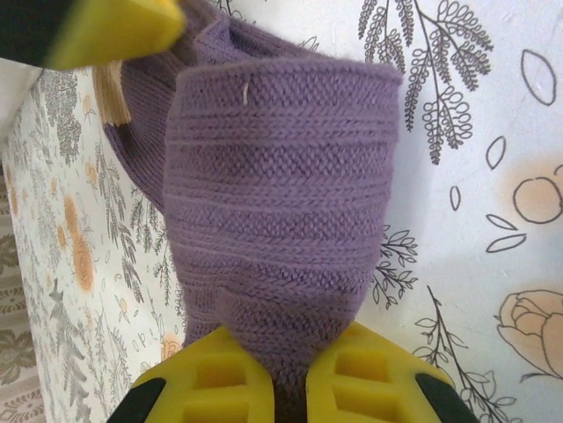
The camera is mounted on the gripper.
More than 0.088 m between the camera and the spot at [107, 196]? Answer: Yes
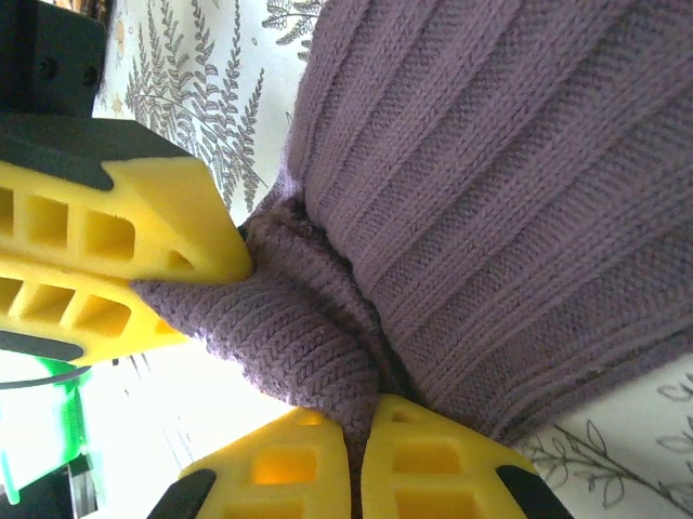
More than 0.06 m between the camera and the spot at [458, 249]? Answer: Yes
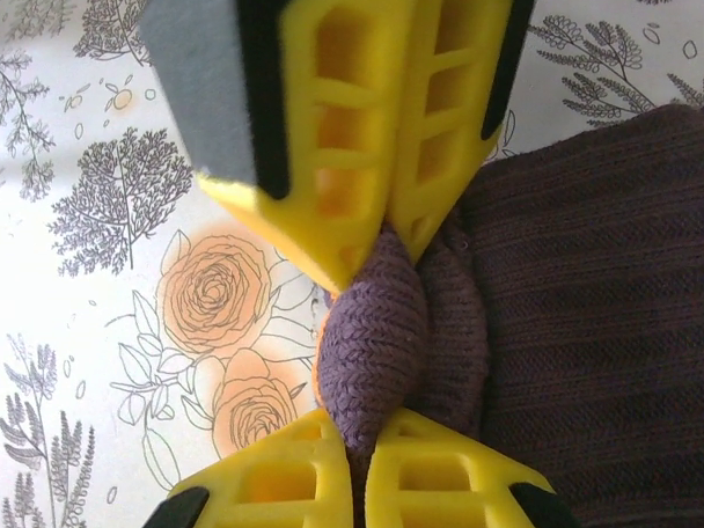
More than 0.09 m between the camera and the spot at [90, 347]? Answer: Yes
